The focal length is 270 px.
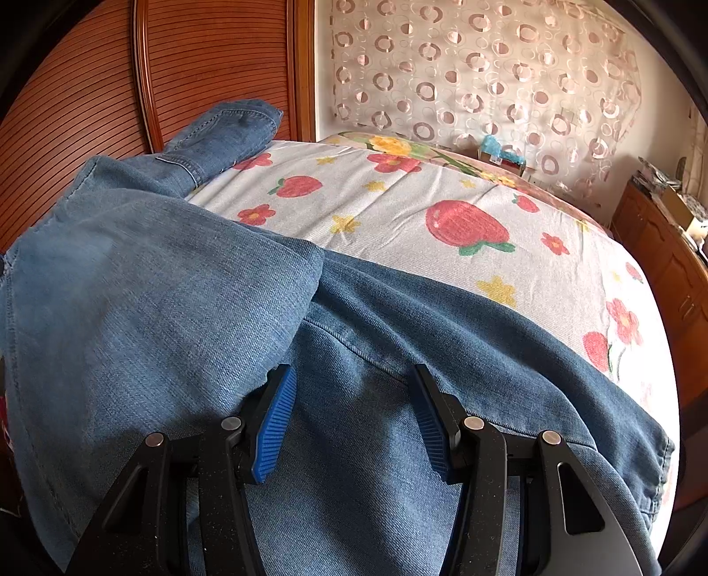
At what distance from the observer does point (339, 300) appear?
158 mm

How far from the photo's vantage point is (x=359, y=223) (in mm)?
248

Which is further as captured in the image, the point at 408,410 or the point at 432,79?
the point at 432,79

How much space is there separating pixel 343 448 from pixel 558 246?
1.001 ft

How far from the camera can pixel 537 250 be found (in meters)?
0.237

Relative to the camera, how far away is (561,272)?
0.220m

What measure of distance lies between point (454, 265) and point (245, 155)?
284 mm

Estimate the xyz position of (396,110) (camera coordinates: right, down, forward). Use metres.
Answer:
(0.321, -1.354, 1.549)

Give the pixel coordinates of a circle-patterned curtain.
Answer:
[487,75]

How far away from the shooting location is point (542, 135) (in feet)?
3.874

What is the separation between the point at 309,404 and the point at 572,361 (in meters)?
0.160

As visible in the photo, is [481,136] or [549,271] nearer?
[549,271]

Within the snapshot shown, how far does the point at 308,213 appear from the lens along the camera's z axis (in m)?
0.254

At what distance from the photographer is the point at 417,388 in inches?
4.22

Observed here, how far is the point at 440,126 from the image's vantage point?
1500 mm

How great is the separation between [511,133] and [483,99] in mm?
282

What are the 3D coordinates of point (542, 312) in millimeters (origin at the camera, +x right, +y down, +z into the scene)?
(159, 5, 188)

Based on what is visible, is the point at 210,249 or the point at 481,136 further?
the point at 481,136

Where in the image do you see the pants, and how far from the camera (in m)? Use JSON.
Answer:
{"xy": [177, 288], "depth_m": 0.115}
